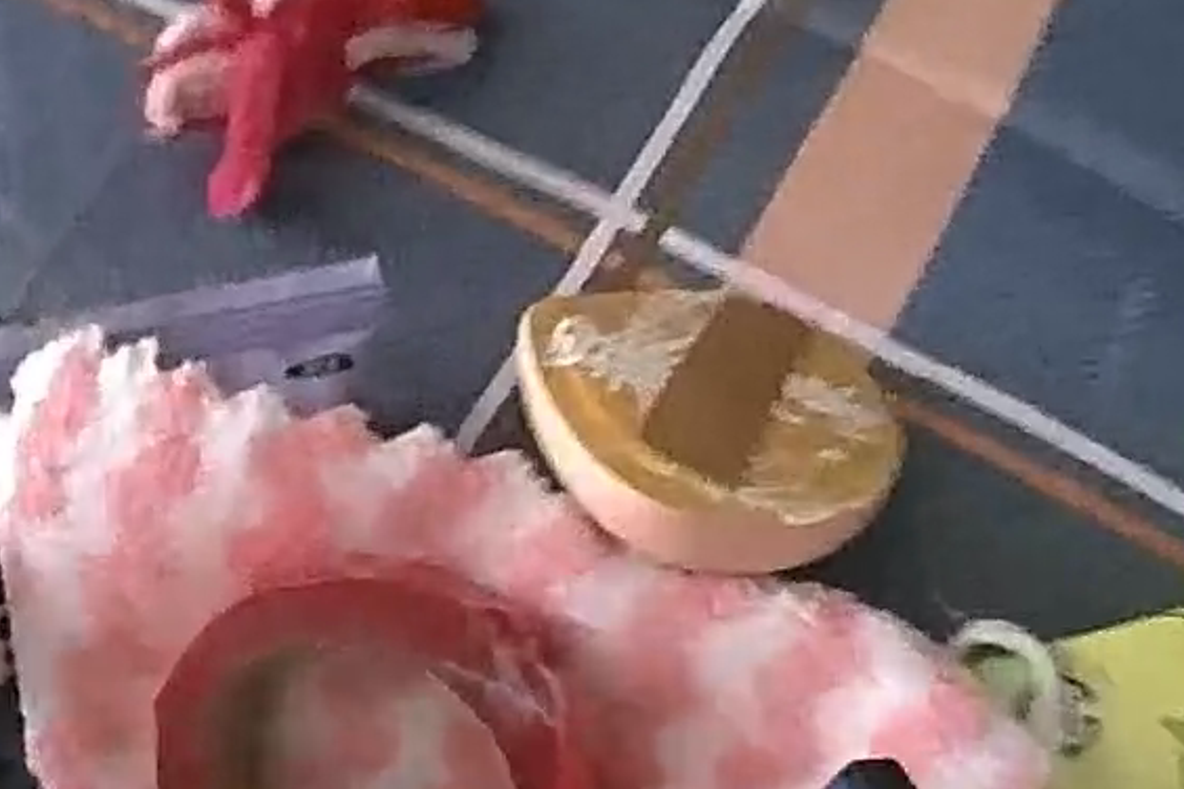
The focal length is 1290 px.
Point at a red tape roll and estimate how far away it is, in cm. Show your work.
Pixel: (479, 647)
Endpoints: (158, 779), (595, 779)
Size in pixels = 595 - 158 = 437 px
Actual size ≈ 5.5 cm
Distance = focal length · actual size / size in pixels = 1290 · 5.5 / 437 = 16.2 cm
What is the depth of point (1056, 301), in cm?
18.1
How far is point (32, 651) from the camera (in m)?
0.175
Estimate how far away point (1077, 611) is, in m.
0.168
